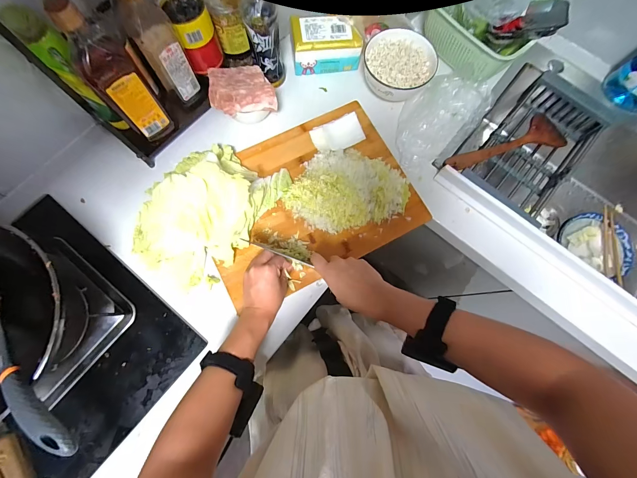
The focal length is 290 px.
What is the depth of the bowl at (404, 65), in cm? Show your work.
Endpoints: (361, 62), (438, 62)
True size ~ 16.5 cm
Apparent size = 438 - 361 = 77 px
Distance from the camera = focal length * true size / apparent size = 290 * 16.5 / 77 = 62.1 cm
